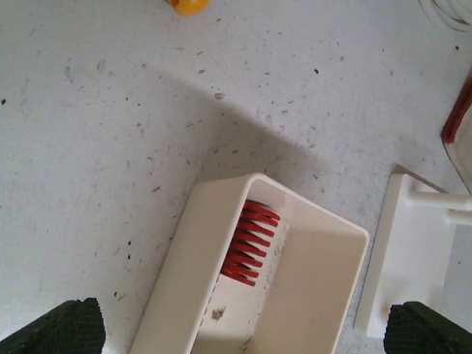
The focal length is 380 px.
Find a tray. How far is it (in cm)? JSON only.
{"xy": [172, 293], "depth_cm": 21.8}
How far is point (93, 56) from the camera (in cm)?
21.4
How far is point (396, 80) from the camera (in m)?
0.371
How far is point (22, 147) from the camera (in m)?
0.198
